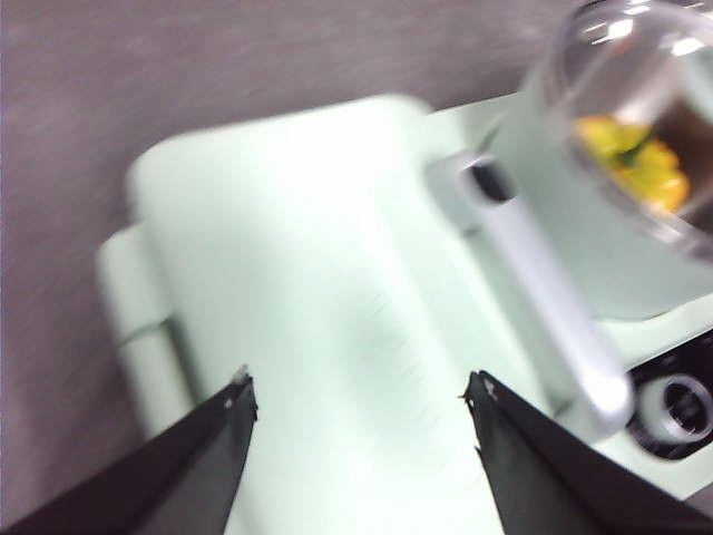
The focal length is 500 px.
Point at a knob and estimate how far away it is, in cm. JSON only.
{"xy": [674, 409], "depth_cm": 25.9}
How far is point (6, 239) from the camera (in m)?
0.296
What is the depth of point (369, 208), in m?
0.251
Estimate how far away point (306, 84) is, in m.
0.383
